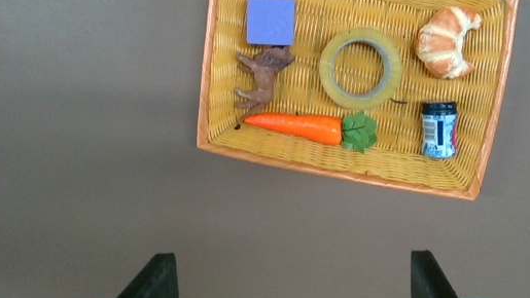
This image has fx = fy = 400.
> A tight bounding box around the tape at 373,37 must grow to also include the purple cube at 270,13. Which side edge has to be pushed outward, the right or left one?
left
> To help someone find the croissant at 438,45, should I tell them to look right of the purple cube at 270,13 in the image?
yes
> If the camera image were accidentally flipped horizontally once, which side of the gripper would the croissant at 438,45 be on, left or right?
left
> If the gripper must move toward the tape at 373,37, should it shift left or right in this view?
right
